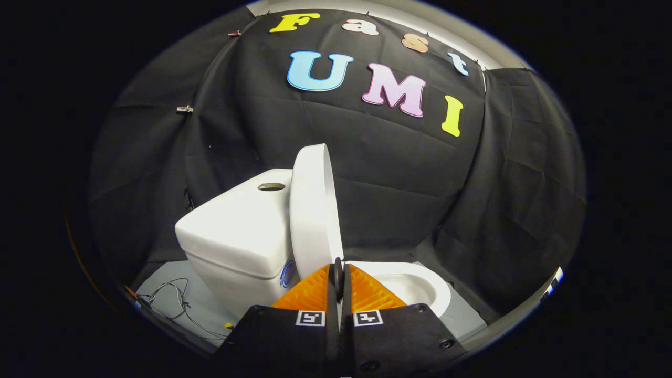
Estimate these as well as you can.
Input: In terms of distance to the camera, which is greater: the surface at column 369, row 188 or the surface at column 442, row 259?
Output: the surface at column 442, row 259
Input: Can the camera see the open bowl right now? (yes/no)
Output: yes
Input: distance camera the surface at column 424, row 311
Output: around 6.2cm
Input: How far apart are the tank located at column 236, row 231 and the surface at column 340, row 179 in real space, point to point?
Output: around 72.1cm
